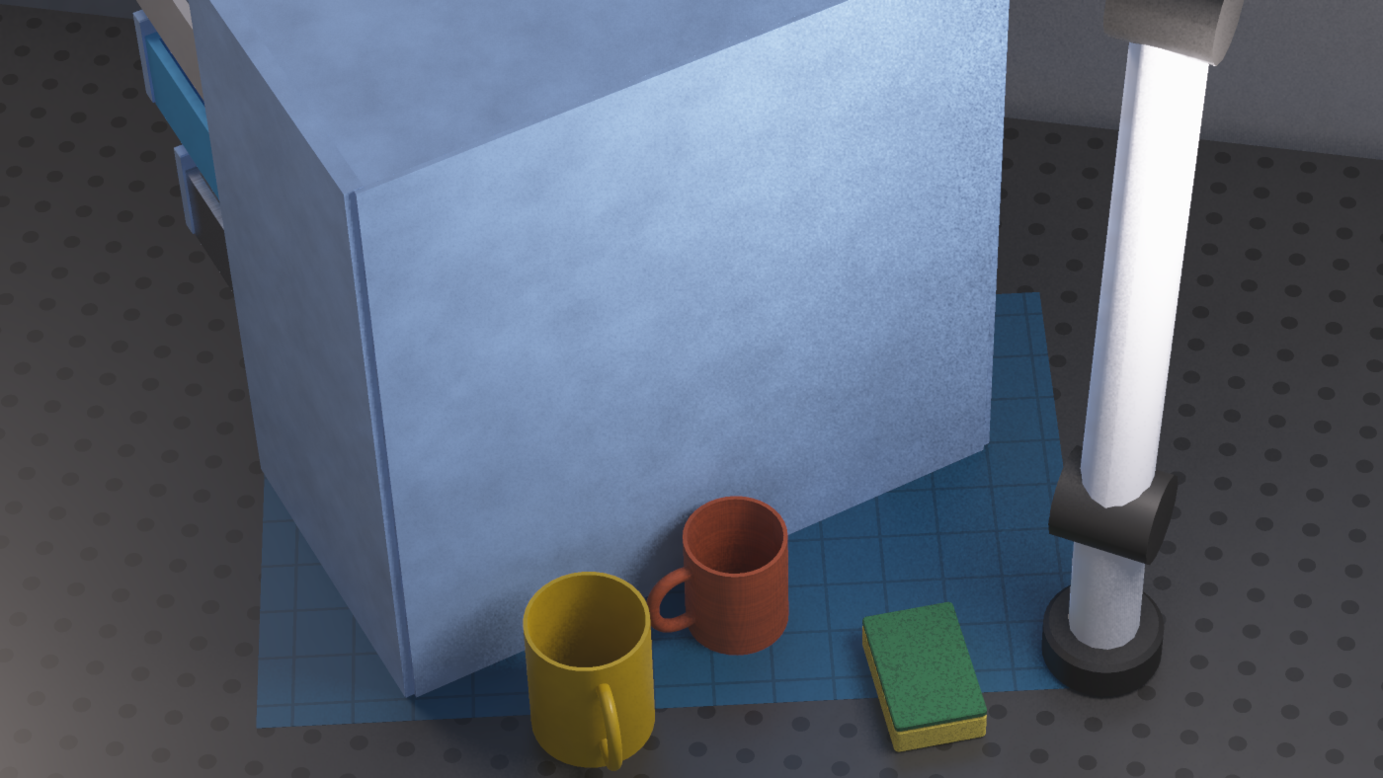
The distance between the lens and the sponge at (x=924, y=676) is 2.9 m.
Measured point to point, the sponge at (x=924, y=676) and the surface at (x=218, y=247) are 0.6 m apart.
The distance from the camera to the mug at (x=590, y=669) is 2.8 m.
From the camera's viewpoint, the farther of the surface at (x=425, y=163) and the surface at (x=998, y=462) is the surface at (x=998, y=462).
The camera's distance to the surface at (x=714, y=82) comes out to 2.7 m.
